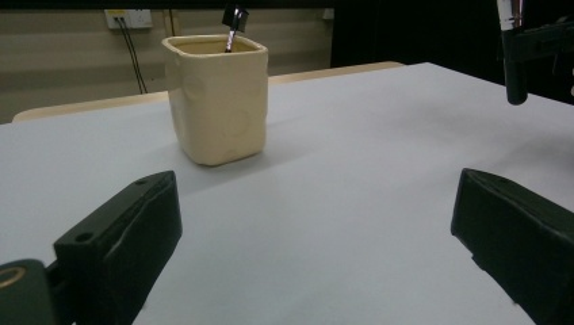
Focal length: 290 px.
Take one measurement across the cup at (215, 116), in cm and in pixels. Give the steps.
True size ~ 13.4 cm
Endpoints: (215, 35), (215, 164)
Size in the image = 164 - 35 = 129 px
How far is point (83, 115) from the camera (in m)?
0.372
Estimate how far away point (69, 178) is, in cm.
26.7
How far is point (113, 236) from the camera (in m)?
0.061
